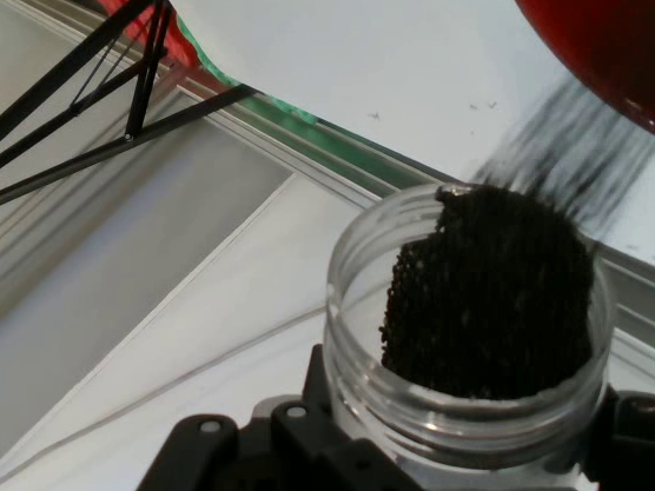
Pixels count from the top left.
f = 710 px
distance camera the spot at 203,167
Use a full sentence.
From where the picture was taken, the spot at 203,167 is about 41.9 inches away.
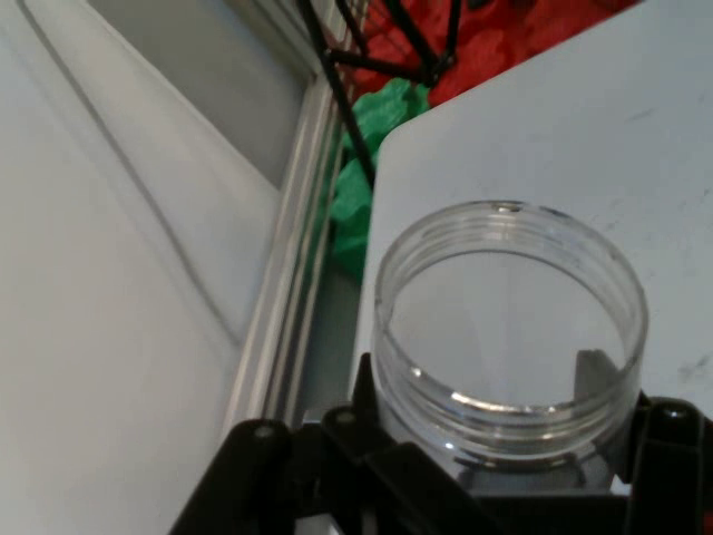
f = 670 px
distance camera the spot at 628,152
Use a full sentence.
From where the picture was taken, the spot at 628,152 is about 23.6 inches away.
